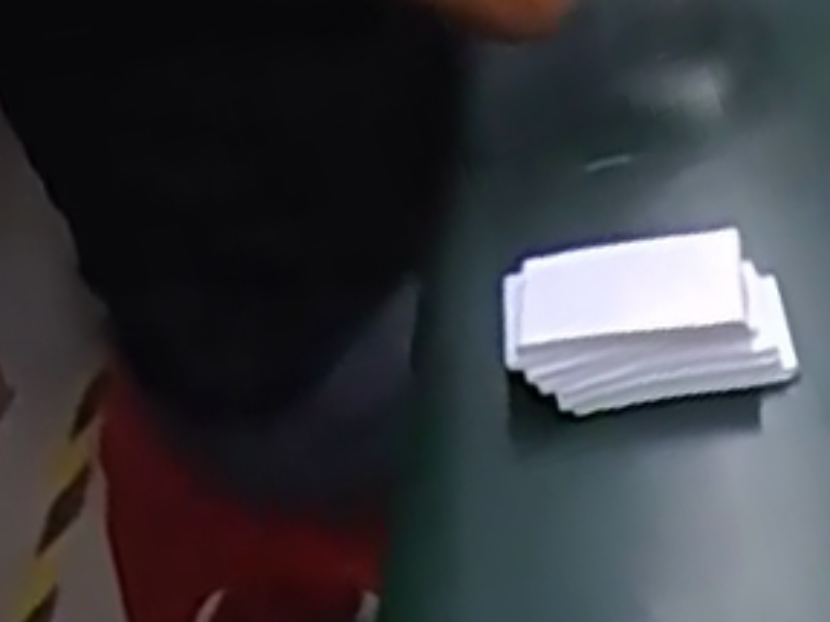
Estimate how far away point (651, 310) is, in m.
0.843
